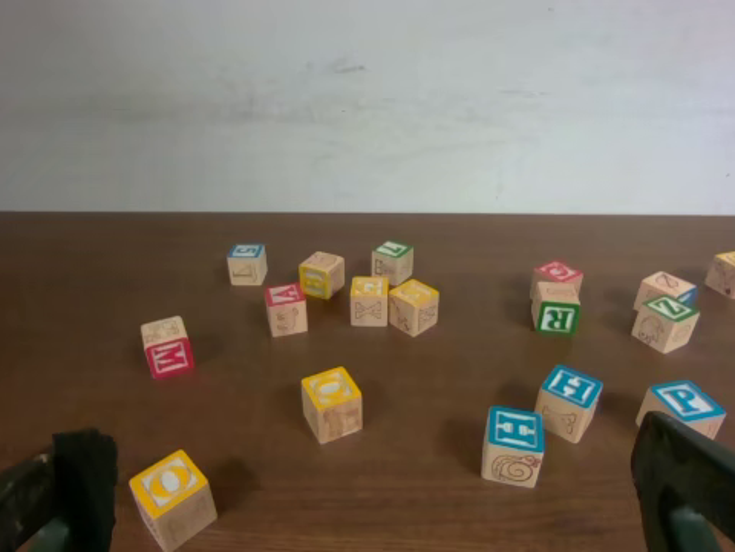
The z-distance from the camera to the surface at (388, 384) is 36.1 cm.
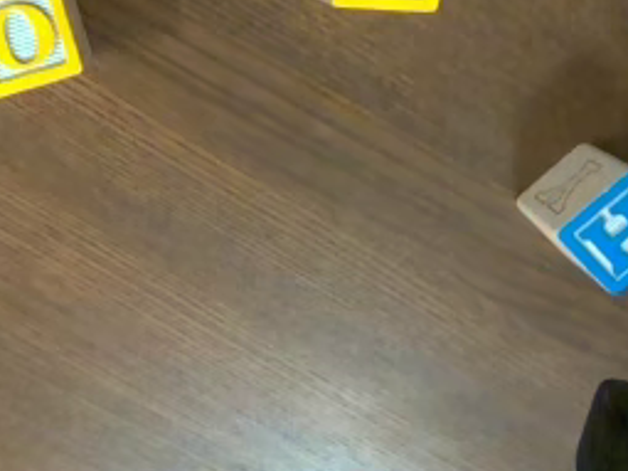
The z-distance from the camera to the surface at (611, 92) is 28.3 cm.
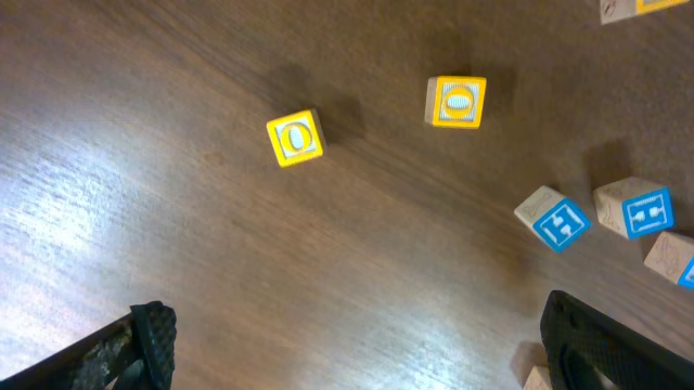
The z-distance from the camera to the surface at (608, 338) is 6.9 cm.
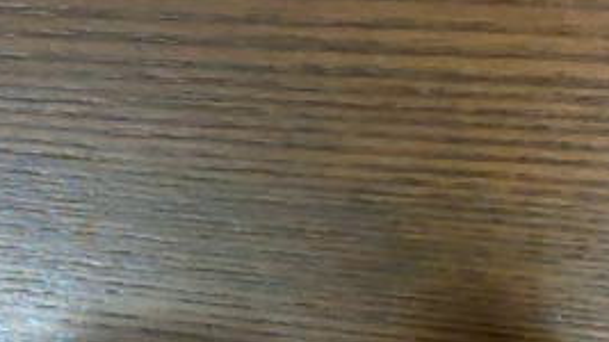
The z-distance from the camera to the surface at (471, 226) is 9.2 cm.
